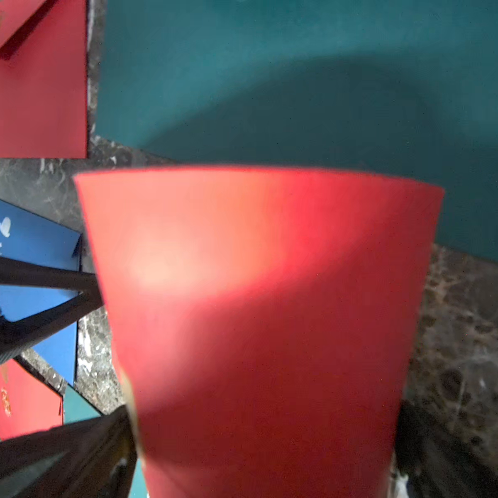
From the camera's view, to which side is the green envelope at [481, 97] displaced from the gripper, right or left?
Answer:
right
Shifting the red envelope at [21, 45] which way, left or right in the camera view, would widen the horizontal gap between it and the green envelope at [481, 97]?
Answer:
left
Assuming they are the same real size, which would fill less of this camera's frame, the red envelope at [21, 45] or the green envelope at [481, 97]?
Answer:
the red envelope
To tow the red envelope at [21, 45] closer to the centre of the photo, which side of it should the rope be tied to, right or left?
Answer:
right
